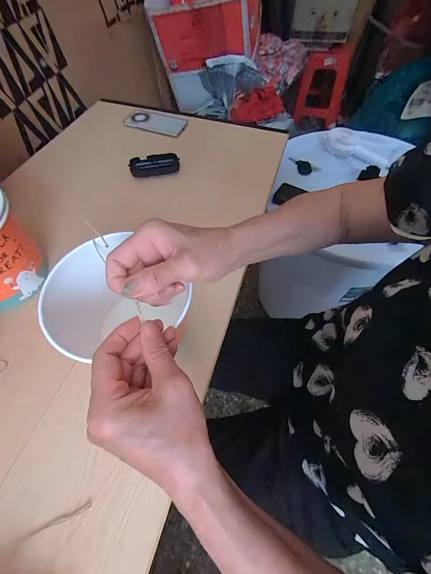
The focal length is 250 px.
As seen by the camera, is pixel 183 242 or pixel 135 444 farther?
pixel 183 242

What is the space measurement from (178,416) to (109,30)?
1358mm

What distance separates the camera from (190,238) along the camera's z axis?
8.89 inches

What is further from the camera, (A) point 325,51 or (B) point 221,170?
(A) point 325,51

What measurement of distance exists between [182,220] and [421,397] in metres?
0.806

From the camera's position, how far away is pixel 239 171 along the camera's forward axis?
767 mm

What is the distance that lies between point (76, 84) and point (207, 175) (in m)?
0.992

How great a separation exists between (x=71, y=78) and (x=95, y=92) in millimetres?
114

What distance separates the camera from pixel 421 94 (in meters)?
1.644

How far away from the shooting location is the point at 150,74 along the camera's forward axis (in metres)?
1.190

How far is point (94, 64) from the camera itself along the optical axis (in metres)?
1.109

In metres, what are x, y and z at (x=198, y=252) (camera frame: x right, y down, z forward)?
(-0.015, -0.031, 0.221)

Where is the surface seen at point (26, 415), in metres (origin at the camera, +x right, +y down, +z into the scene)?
(-0.271, 0.185, 0.359)

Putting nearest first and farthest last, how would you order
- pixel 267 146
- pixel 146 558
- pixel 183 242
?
1. pixel 183 242
2. pixel 146 558
3. pixel 267 146

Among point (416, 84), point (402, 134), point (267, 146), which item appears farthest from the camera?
point (416, 84)

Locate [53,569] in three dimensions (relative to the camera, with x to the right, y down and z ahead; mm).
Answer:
(-169, 295, 261)

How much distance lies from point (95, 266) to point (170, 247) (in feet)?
0.449

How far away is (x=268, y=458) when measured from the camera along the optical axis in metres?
0.472

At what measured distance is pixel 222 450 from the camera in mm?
486

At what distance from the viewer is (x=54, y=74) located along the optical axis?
0.701 m

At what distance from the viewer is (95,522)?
284 mm

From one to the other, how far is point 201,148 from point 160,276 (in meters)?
0.622

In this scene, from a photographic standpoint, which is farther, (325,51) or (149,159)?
(325,51)
